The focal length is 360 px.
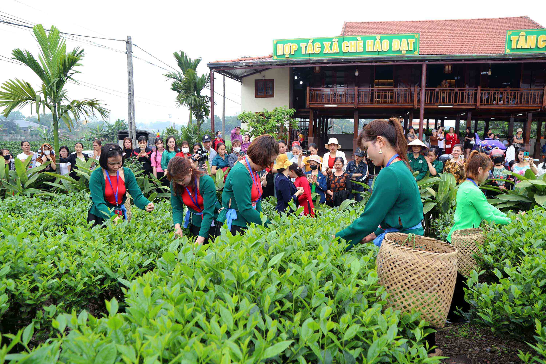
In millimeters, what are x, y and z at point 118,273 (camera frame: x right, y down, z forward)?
(-1101, 651, 2535)

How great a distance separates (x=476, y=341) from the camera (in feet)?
10.5

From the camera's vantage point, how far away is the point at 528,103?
55.7 ft

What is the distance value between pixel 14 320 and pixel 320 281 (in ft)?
6.45

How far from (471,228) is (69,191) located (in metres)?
6.74

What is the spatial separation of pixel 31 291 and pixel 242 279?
5.10 ft

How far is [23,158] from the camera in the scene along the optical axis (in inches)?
347

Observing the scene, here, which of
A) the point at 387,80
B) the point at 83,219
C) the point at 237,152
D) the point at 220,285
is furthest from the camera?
the point at 387,80

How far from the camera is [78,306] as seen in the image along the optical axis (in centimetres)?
245

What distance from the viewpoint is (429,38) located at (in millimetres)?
20172

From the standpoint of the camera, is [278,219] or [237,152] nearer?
[278,219]

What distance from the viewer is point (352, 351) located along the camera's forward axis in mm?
1438

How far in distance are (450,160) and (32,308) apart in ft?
24.2

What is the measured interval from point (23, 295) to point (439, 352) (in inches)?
118

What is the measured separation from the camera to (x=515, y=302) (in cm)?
238

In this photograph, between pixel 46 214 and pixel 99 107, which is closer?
pixel 46 214

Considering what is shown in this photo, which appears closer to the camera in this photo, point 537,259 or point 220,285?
point 220,285

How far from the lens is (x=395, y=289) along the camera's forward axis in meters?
1.95

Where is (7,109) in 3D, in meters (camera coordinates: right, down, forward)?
(-6.00, -1.64, 8.02)

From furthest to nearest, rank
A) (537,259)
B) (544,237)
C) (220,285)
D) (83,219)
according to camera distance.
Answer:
(83,219) > (544,237) > (537,259) > (220,285)

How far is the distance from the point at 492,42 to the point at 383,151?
21.1m

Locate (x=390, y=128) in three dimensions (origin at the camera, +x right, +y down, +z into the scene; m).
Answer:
(0.81, -0.36, 2.45)

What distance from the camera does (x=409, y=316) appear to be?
73.9 inches
